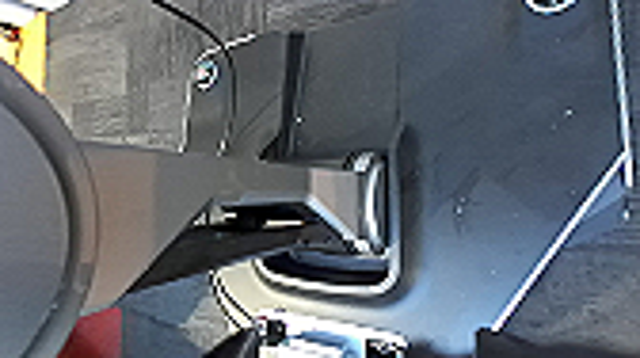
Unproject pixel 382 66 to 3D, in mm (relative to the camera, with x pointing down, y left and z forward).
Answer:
(-178, -111, 513)

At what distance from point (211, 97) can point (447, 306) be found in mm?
527

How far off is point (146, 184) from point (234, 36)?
0.926 meters

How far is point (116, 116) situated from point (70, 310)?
1.243 meters

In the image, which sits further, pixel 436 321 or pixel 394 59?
pixel 394 59

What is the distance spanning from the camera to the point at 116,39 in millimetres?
1169

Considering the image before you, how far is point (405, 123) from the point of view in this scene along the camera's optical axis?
1.467 ft

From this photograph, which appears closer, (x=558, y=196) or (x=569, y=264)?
(x=558, y=196)

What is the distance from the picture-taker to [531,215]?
36.5 cm

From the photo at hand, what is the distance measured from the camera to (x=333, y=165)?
0.399 metres

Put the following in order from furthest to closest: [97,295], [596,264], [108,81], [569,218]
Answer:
[108,81], [596,264], [569,218], [97,295]

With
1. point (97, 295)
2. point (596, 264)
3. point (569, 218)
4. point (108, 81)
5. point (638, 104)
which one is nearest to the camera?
point (97, 295)

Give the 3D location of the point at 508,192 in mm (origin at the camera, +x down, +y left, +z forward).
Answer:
(12, -225, 378)

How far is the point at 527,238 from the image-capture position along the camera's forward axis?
0.363m

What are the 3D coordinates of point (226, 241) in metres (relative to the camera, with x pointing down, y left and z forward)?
(0.041, 0.057, 0.227)

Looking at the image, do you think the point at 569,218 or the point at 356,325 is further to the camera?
the point at 356,325

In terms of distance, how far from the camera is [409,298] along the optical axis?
16.13 inches

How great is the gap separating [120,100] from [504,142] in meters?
1.208

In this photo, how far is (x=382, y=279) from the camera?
419 mm

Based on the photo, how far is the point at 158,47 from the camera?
1070 mm

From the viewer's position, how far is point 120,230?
0.157 metres

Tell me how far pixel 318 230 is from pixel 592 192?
28.8 cm

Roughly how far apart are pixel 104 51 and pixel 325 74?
104.4 cm
